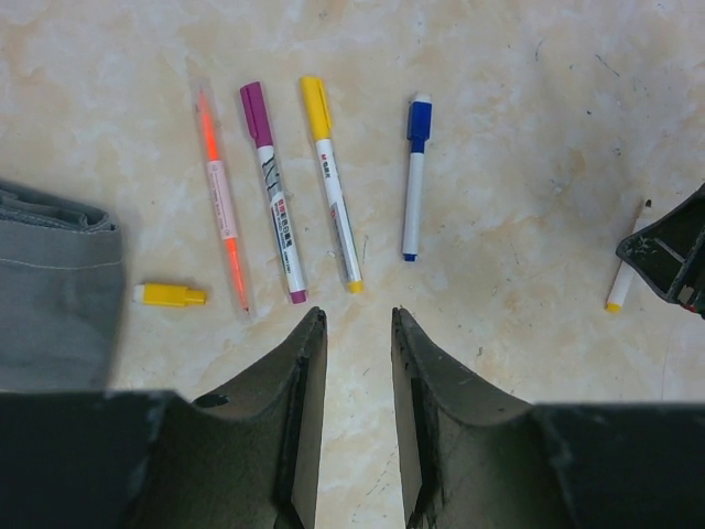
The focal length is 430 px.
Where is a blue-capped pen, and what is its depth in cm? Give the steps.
Location: (420, 109)
Edge pixels: (410, 261), (421, 94)
Size in pixels = √((421 - 410)² + (261 - 94)²) = 167 px
Physical size ≈ 11.0 cm
Depth = focal length × physical size / size in pixels = 430 × 11.0 / 167 = 28.3 cm
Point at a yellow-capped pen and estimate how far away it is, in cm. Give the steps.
Location: (312, 85)
Edge pixels: (310, 76), (358, 292)
Size in pixels = √((358 - 310)² + (292 - 76)²) = 221 px
Physical size ≈ 14.0 cm
Depth = focal length × physical size / size in pixels = 430 × 14.0 / 221 = 27.2 cm
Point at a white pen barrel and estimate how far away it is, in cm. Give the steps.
Location: (414, 187)
Edge pixels: (409, 255), (418, 153)
Size in pixels = √((418 - 409)² + (255 - 153)²) = 102 px
Physical size ≈ 6.7 cm
Depth = focal length × physical size / size in pixels = 430 × 6.7 / 102 = 28.2 cm
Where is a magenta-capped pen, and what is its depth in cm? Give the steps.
Location: (250, 93)
Edge pixels: (249, 83), (297, 302)
Size in pixels = √((297 - 249)² + (302 - 83)²) = 224 px
Physical size ≈ 13.8 cm
Depth = focal length × physical size / size in pixels = 430 × 13.8 / 224 = 26.5 cm
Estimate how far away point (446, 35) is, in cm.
29.5
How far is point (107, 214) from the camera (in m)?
0.25
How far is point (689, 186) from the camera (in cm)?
32.2
